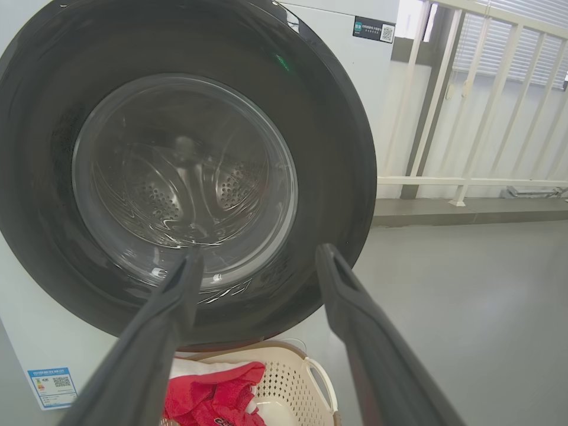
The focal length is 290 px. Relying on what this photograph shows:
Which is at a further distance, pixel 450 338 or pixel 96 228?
pixel 450 338

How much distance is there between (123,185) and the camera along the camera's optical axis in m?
0.407

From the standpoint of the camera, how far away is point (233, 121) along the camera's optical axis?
15.35 inches

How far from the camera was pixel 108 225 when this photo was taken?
41.3 cm

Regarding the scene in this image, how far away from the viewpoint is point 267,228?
17.74 inches

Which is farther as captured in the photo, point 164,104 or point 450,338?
point 450,338

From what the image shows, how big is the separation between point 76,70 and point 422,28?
148.5 centimetres

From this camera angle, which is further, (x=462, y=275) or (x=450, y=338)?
(x=462, y=275)

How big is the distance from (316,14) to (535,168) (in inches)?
81.18

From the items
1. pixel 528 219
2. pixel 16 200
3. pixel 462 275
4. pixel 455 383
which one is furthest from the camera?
pixel 528 219

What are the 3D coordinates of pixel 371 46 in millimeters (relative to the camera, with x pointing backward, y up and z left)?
(-412, 238, -126)

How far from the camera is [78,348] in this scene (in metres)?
0.456

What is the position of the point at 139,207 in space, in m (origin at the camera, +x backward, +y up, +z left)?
(-0.430, 0.007, 0.223)

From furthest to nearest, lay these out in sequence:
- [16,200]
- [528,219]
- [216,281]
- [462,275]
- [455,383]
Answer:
[528,219] → [462,275] → [455,383] → [216,281] → [16,200]

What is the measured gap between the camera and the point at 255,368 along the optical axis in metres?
0.554

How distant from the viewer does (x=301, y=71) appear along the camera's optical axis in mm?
309

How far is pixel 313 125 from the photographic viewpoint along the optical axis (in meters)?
0.340

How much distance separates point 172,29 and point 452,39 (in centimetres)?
147.8

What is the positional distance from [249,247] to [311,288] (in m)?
0.115

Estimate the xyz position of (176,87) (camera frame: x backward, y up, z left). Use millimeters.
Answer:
(-343, 156, 133)

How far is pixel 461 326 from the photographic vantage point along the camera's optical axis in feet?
2.867

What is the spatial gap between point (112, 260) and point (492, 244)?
1583 millimetres

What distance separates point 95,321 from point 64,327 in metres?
0.083
